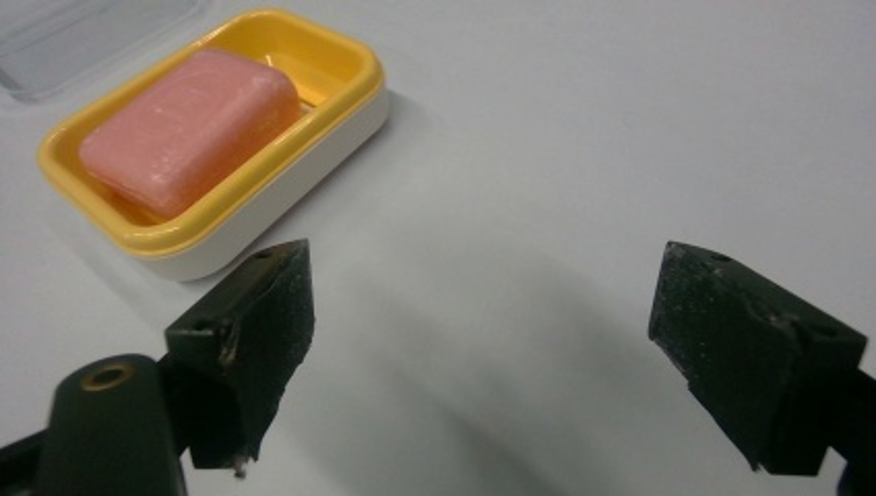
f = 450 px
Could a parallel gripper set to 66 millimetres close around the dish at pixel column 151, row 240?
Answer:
no
